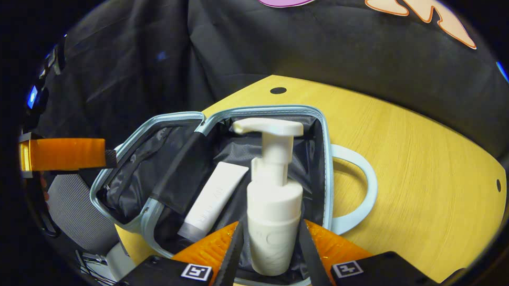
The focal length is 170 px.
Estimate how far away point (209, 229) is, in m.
0.20
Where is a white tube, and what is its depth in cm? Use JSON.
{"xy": [213, 199], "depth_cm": 22.1}
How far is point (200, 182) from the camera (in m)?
0.25
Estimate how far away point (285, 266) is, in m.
0.13
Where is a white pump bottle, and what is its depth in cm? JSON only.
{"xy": [274, 204], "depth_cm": 10.4}
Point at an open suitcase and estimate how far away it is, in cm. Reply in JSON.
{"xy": [326, 167], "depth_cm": 21.1}
